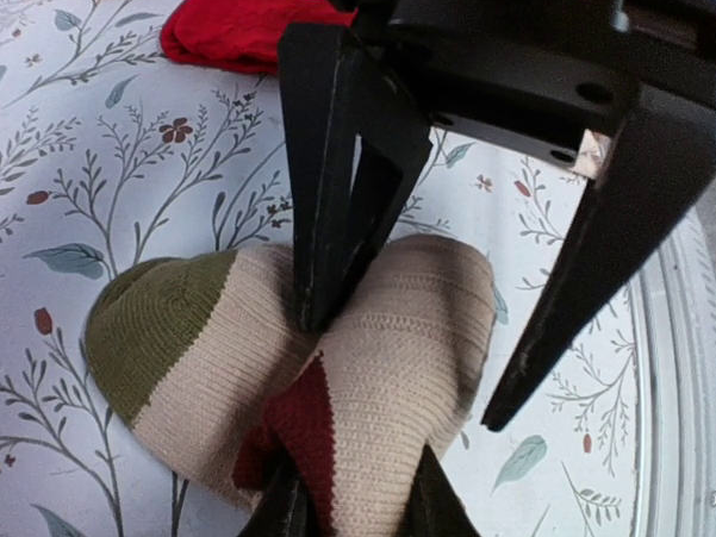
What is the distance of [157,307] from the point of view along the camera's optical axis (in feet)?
0.34

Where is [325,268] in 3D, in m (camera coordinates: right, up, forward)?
(-0.008, 0.000, 0.103)

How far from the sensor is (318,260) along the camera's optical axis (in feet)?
0.33

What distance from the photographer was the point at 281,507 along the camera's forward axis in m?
0.06

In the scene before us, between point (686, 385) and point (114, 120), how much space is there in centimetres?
32.6

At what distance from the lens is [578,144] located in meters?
0.10

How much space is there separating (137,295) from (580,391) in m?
0.17

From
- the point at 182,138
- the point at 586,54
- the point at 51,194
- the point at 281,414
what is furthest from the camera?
the point at 182,138

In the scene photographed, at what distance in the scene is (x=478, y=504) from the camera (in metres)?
0.12

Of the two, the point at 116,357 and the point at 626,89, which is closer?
the point at 626,89

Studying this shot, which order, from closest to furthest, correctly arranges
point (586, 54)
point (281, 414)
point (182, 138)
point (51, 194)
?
point (586, 54), point (281, 414), point (51, 194), point (182, 138)

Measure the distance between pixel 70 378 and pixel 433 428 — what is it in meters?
0.11

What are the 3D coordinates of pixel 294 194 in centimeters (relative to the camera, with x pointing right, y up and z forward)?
(-1.5, 1.8, 9.5)

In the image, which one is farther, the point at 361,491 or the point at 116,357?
the point at 116,357

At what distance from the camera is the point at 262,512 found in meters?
0.06

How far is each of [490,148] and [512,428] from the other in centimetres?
14.1

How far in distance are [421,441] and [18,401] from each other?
11.9 cm

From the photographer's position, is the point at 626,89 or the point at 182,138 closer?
the point at 626,89

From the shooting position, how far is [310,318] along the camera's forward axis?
0.349 ft

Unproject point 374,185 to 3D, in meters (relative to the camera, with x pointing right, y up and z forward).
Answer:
(0.005, 0.026, 0.124)

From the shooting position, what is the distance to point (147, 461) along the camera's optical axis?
0.325ft

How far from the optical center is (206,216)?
13.8 cm

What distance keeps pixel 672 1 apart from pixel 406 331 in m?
0.09
